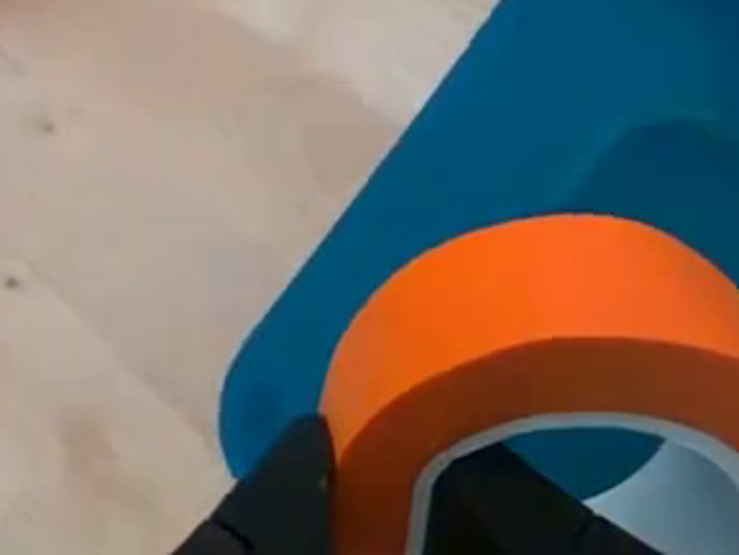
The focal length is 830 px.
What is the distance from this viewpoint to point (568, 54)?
0.543 feet

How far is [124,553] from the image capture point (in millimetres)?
205

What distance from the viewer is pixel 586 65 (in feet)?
0.552

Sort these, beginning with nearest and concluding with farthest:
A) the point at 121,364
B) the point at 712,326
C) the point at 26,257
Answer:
the point at 712,326, the point at 121,364, the point at 26,257

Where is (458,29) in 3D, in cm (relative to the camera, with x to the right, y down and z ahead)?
(2.3, -6.5, 22.3)

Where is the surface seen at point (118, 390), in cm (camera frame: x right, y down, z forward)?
(-6.9, 3.1, 22.0)

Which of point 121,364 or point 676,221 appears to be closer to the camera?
point 676,221

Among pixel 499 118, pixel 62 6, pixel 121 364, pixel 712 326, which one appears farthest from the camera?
pixel 62 6

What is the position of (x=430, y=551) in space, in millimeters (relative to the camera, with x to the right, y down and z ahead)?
(7, 30, 92)

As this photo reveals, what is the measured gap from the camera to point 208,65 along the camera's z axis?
9.64 inches

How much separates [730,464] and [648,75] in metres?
0.106

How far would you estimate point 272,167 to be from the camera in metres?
0.227

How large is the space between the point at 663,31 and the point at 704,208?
3.7cm

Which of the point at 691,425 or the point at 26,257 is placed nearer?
the point at 691,425

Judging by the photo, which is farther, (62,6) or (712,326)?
(62,6)

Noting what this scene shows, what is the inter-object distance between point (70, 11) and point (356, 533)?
23.5 cm

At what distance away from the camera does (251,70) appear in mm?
240

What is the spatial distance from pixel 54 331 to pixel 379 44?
4.82 inches

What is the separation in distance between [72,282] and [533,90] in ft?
0.469

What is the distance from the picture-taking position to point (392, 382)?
0.086 meters

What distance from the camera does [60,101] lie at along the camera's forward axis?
0.259 meters

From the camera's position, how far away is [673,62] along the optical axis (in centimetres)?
17.2

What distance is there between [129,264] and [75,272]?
19 millimetres
